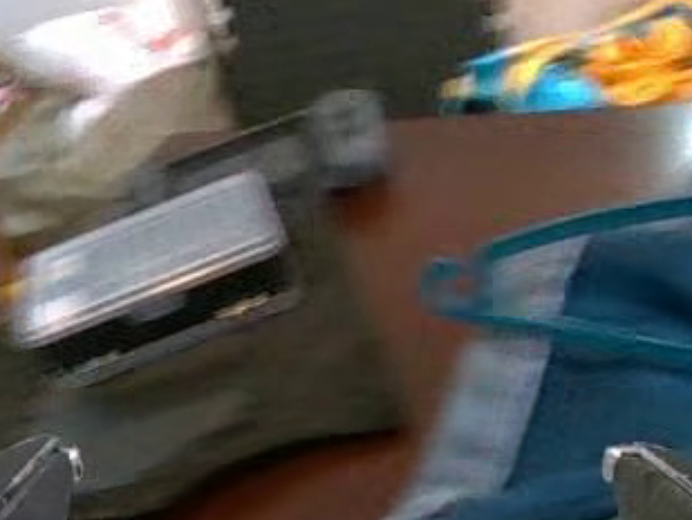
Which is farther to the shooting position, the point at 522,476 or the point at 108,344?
the point at 108,344

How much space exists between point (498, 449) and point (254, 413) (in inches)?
5.38

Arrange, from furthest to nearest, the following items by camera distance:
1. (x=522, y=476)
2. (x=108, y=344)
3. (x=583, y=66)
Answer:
(x=583, y=66) → (x=108, y=344) → (x=522, y=476)

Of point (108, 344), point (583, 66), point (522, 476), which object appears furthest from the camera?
point (583, 66)

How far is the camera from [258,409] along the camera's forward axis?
0.452 meters

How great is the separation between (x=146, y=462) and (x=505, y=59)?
61.8 cm

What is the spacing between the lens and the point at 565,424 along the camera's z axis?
1.171ft

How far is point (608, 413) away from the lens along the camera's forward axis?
355 mm

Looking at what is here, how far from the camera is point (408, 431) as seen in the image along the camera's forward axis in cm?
43.1

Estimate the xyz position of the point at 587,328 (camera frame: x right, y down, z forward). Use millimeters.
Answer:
(97, 28, 378)

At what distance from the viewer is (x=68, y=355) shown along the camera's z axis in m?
0.510

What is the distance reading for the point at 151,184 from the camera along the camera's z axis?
686mm

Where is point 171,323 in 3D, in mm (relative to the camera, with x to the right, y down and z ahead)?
(-99, 37, 519)

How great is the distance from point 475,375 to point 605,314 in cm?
5.8

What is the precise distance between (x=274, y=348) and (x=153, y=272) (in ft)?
0.268

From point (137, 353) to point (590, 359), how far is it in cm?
25.8

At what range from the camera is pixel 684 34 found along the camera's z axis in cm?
89.2

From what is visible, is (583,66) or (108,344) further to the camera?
(583,66)

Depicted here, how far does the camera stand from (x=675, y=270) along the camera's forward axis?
1.266ft

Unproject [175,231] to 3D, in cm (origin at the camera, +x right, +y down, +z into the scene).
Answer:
(-10.0, -1.6, 54.2)

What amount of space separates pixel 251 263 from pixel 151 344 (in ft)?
0.242

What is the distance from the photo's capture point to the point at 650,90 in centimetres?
86.2
